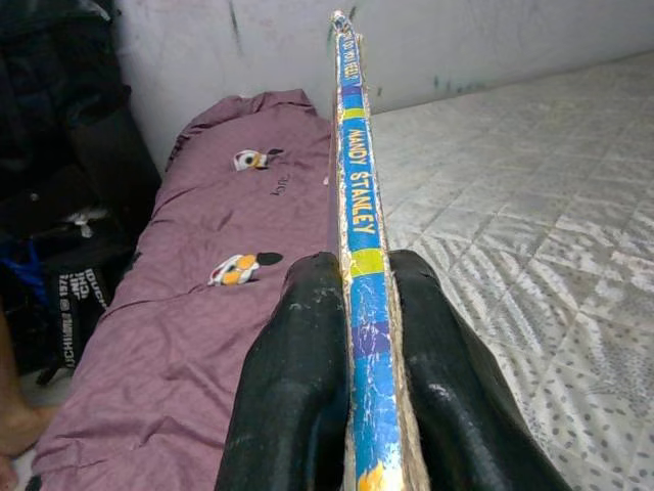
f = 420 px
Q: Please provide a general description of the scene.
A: Two black gripper fingers are positioned around a thin book with a blue spine bearing yellow lettering. Beneath and behind it are a purple cloth with cartoon designs and a pale patterned quilted surface, with a light wall beyond. Dark items are gathered at the left, where part of a person's bare foot is also visible.
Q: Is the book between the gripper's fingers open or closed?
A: It is closed.
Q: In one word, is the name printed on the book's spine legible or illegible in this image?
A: Legible
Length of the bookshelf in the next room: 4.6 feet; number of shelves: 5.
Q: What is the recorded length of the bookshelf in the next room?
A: 4.6 feet
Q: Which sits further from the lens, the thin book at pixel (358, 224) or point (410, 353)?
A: The thin book at pixel (358, 224)
